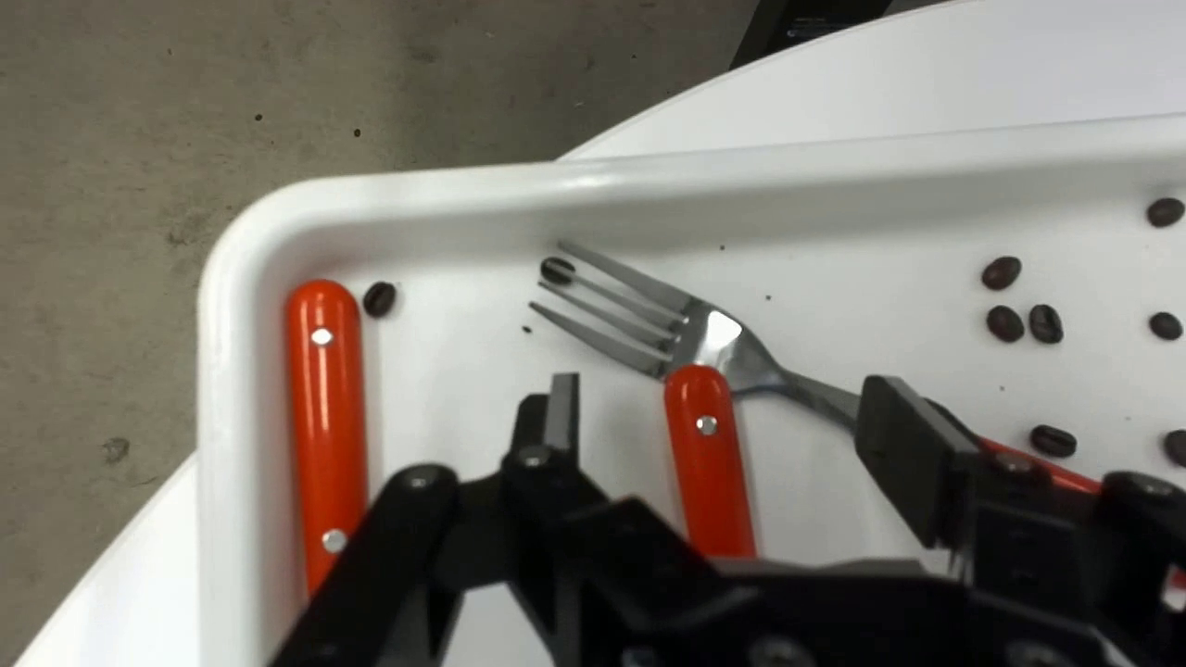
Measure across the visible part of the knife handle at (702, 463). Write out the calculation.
Real span ≈ 1.7 cm
Edge pixels: (675, 468), (740, 458)
Span in pixels = √((740 - 675)² + (468 - 458)²) = 66 px
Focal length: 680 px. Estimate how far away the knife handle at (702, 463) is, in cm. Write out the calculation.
Depth = focal length × real span / span in pixels = 680 × 1.7 / 66 = 17.5 cm
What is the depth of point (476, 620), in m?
0.17
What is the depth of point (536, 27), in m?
1.04
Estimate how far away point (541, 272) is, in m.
0.18
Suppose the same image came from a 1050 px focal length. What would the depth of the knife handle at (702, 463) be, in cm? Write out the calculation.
Depth = focal length × real span / span in pixels = 1050 × 1.7 / 66 = 27.0 cm
